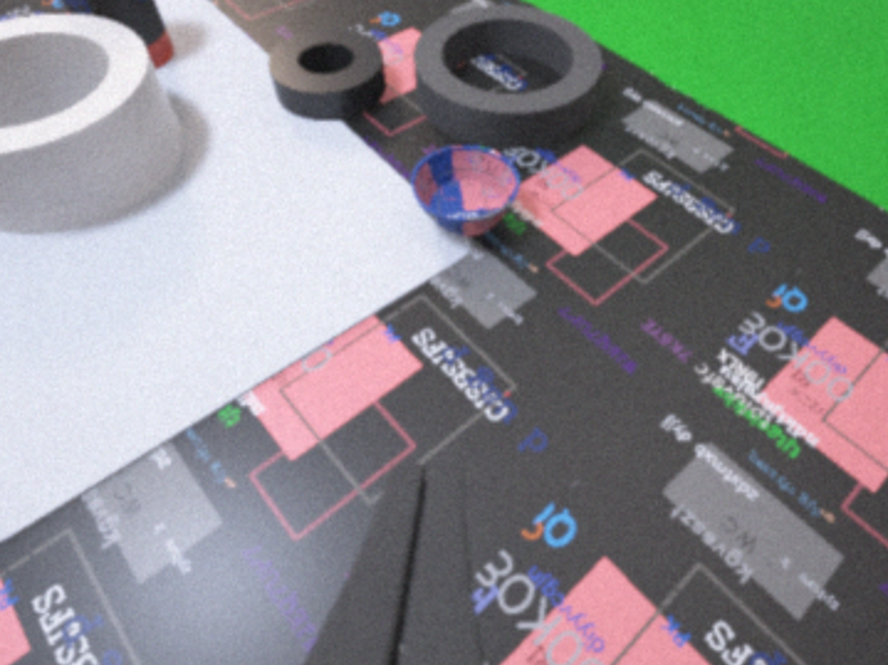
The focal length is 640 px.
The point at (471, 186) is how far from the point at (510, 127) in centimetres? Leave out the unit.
4.4

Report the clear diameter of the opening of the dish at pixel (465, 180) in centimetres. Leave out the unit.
4.9

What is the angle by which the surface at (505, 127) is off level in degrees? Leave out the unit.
90

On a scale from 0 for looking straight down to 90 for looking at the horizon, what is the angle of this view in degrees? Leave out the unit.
34

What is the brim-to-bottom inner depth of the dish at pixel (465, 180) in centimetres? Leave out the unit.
1.6

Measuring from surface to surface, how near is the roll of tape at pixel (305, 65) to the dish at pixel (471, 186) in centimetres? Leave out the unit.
7.2

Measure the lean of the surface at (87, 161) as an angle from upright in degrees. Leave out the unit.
0

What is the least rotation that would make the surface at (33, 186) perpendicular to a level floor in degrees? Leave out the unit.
0

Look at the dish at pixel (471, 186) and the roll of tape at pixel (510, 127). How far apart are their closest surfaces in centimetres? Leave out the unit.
2.8

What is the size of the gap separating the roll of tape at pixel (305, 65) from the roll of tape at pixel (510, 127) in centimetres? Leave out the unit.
1.7

